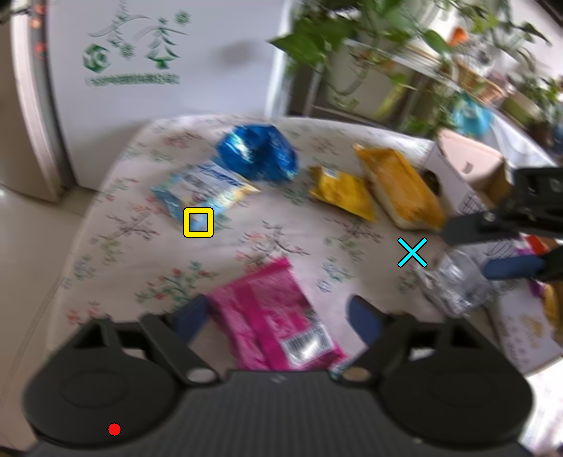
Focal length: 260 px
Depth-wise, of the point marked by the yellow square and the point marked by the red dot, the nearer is the point marked by the red dot.
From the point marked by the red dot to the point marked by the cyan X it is 25 cm.
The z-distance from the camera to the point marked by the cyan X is 23 cm.
